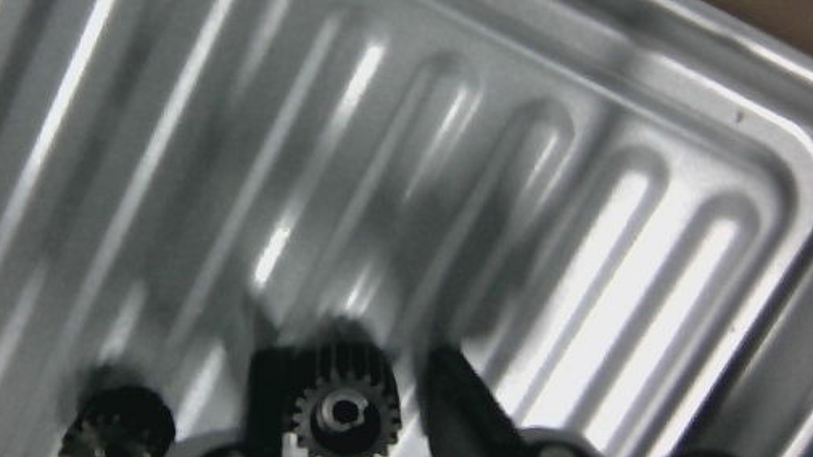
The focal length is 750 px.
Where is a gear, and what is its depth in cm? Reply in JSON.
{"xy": [346, 422], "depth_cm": 15.1}
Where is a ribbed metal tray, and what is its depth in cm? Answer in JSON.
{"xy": [176, 73], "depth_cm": 14.8}
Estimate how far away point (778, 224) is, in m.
0.148
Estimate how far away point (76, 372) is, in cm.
15.8
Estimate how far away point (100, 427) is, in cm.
14.9
